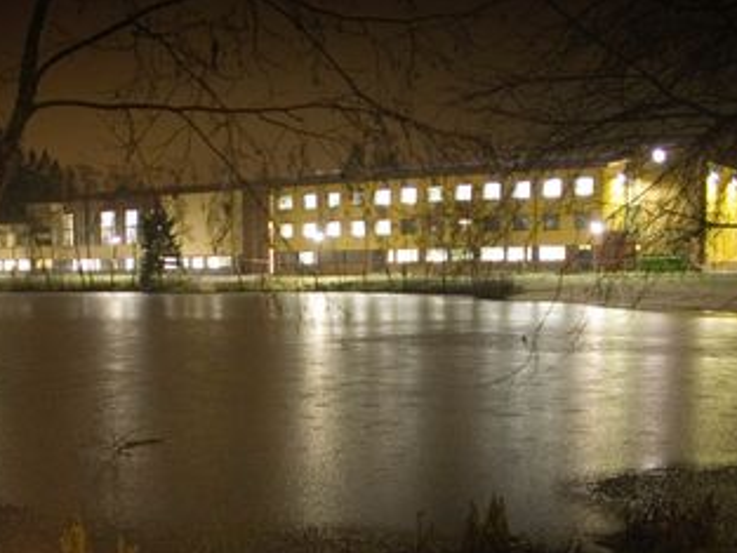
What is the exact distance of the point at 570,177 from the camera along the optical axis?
8.08 m

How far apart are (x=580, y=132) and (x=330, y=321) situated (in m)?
38.8

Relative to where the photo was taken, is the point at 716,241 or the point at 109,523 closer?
the point at 716,241

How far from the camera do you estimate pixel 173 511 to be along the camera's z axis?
12550 mm

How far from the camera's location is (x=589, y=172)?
8.04 m

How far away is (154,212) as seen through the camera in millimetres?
9599

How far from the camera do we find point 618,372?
27807 mm

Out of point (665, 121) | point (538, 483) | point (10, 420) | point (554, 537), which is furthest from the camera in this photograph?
point (10, 420)

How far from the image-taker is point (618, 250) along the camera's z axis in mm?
8150

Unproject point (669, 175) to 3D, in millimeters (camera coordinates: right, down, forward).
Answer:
(1875, -619, 7642)

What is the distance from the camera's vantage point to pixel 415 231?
336 inches

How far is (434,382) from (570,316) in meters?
26.1

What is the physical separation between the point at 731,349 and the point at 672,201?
27789 mm

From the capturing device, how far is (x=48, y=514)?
483 inches

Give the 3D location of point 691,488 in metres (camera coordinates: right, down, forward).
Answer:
(3.85, 2.55, 14.20)

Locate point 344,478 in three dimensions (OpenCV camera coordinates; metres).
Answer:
(-0.29, 2.56, 14.64)

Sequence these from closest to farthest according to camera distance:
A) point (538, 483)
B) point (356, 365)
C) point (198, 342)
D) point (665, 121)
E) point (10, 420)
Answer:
point (665, 121) < point (538, 483) < point (10, 420) < point (356, 365) < point (198, 342)

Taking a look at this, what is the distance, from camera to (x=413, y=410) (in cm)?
2122

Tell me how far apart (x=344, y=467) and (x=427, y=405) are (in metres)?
6.61

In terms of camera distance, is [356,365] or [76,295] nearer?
[356,365]

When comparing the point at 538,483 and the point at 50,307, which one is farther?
the point at 50,307

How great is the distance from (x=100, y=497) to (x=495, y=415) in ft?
29.5

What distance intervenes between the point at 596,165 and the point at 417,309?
166 ft
